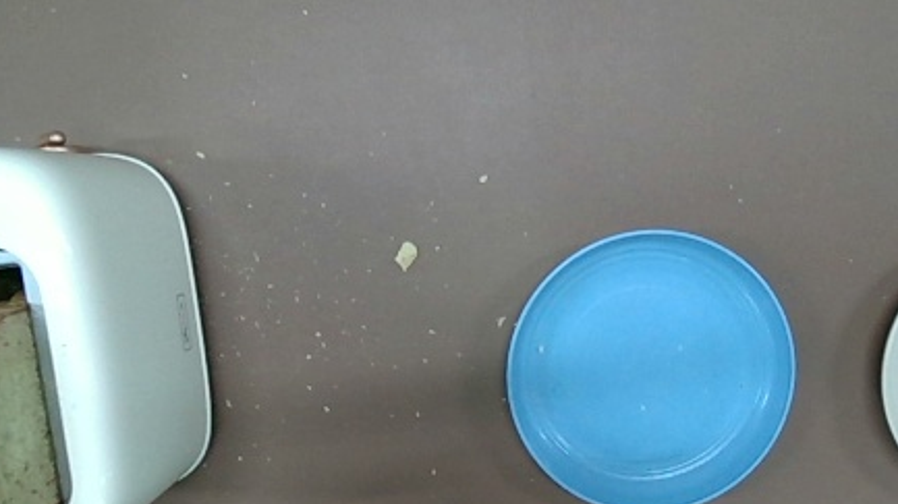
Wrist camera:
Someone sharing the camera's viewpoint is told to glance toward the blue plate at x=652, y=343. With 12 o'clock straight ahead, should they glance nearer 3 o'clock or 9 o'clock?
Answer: 3 o'clock
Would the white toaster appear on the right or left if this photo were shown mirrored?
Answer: right
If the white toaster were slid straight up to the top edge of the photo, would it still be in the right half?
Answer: no
